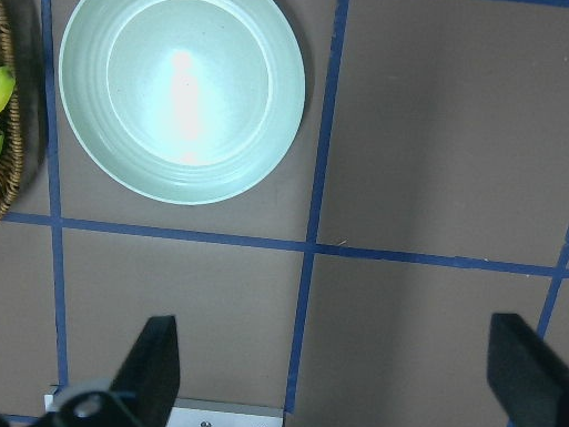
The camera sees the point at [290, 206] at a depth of 0.472 metres.
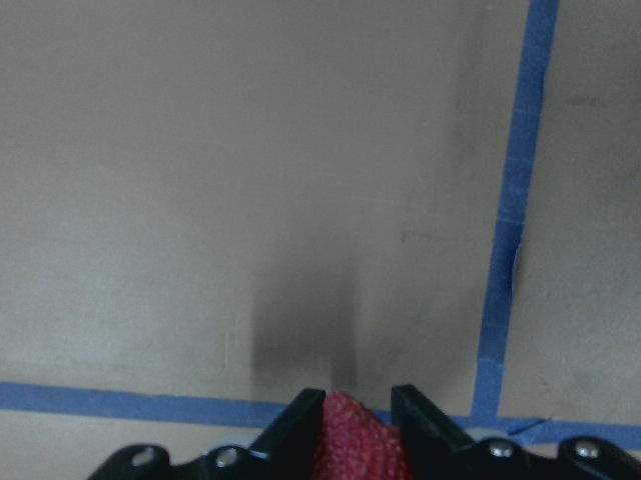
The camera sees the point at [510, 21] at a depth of 0.153 metres.
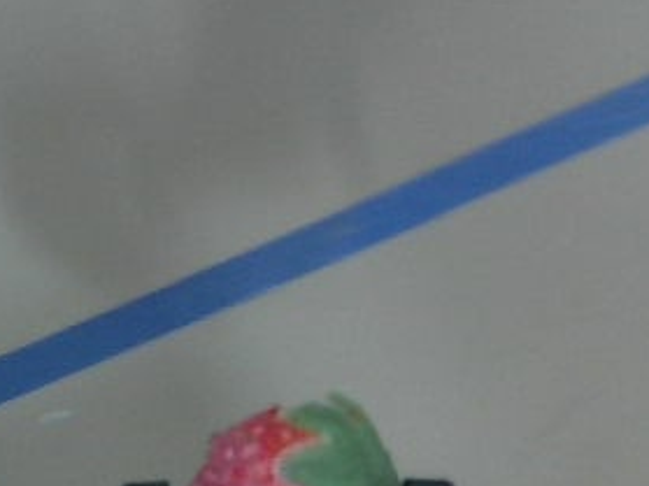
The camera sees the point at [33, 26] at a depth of 0.208 metres.
